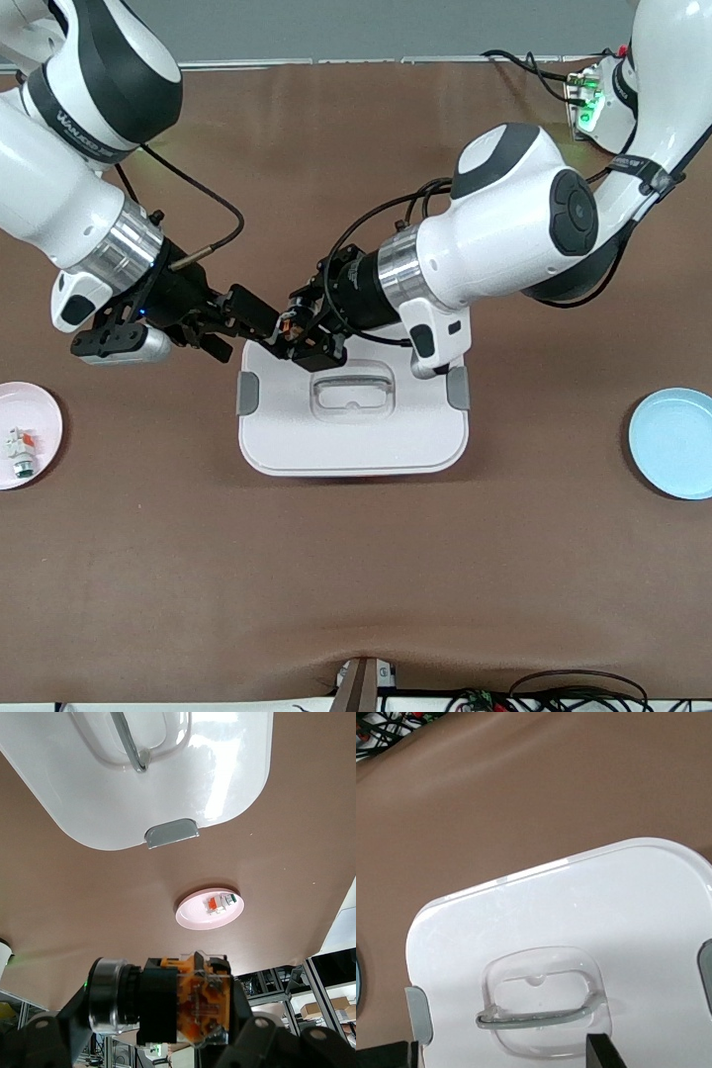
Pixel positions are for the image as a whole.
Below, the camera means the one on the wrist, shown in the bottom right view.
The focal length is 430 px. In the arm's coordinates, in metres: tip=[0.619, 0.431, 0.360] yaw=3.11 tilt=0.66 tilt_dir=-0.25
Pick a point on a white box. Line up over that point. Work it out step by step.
White box: pixel (629, 918)
Where the gripper would land: (632, 966)
Error right in the picture: about -0.002 m
Error up in the picture: about 0.037 m
Picture right, in the arm's axes = (cos(yaw), sin(yaw)) = (cos(3.11), sin(3.11)) = (-1.000, 0.032)
Picture up, in the arm's axes = (-sin(yaw), cos(yaw)) = (-0.032, -1.000)
Move = error right * picture right + error up * picture up = -0.002 * (-1.000, 0.032) + 0.037 * (-0.032, -1.000) = (0.001, -0.037) m
New position = tip + move = (0.619, 0.431) + (0.001, -0.037) = (0.620, 0.394) m
Length of the move = sqrt(0.001^2 + (-0.037)^2) = 0.037 m
Already lined up (within 0.02 m)? 0.037 >= 0.02, so no
